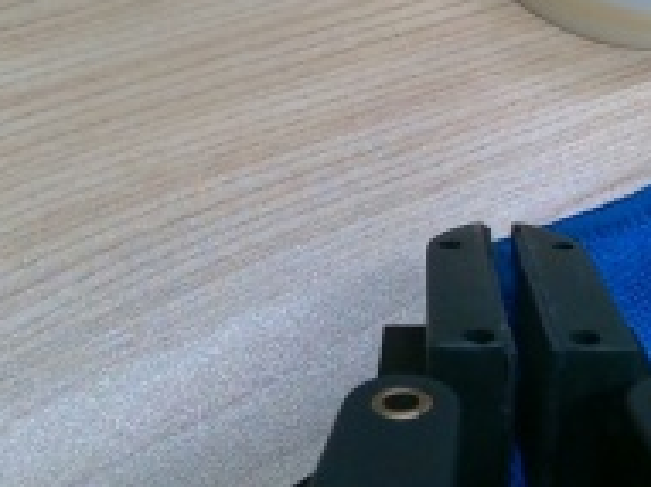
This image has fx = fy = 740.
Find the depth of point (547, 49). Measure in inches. Maybe 5.7 in.
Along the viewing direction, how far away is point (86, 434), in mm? Estimated at 104 mm.
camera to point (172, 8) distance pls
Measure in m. Maybe 0.146 m.
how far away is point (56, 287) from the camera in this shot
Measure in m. 0.115 m, roughly.
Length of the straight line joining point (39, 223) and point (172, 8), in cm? Roughly 5.1 cm in a straight line.
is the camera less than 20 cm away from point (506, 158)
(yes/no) yes
